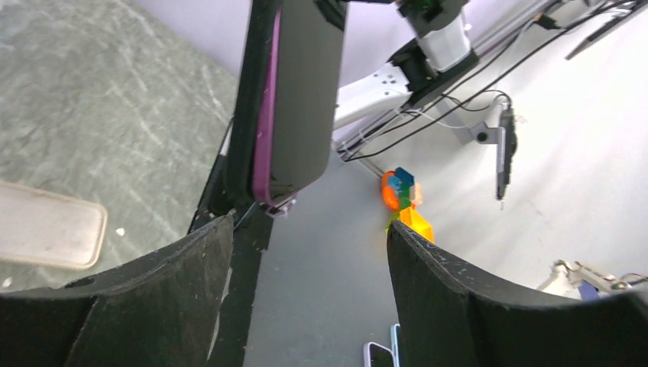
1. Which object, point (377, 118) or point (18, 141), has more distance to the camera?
point (377, 118)
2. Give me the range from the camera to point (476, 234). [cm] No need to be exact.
about 150 cm
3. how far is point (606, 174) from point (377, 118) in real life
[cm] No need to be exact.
about 99 cm
